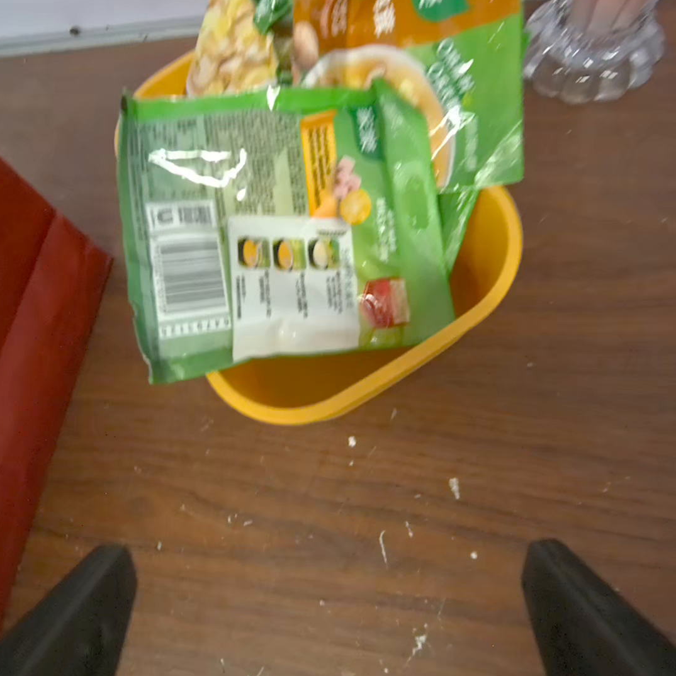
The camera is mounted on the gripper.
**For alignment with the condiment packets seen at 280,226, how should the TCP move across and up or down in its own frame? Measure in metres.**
left 0.013 metres / up 0.030 metres

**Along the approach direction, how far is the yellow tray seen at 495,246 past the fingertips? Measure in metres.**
around 0.145 metres

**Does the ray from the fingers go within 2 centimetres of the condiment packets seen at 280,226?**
nope

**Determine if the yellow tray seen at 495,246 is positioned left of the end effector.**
nope

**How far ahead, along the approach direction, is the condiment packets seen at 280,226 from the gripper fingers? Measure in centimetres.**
around 14.0 centimetres

